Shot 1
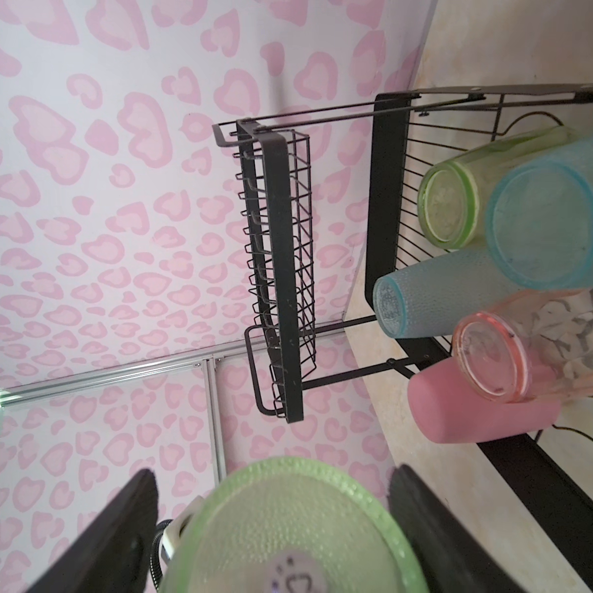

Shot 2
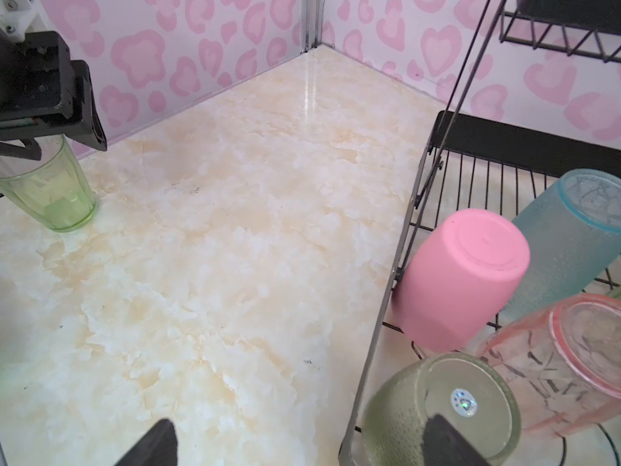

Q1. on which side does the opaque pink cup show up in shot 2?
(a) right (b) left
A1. a

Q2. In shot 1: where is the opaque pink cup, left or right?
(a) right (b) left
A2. a

